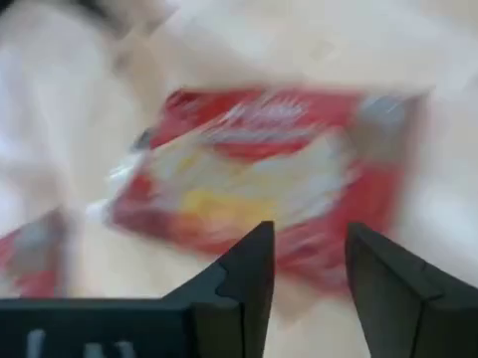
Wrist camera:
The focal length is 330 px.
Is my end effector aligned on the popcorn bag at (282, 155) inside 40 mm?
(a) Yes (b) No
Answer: (a)
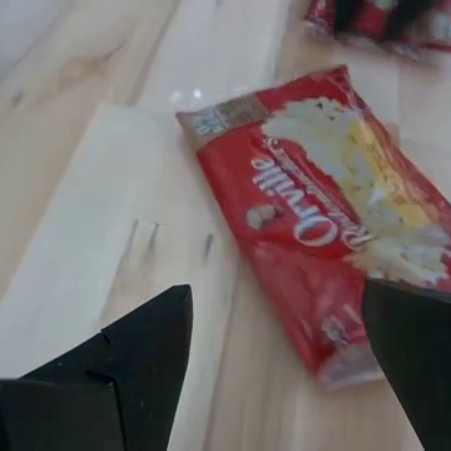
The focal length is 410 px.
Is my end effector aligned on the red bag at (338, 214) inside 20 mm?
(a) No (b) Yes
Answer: (a)
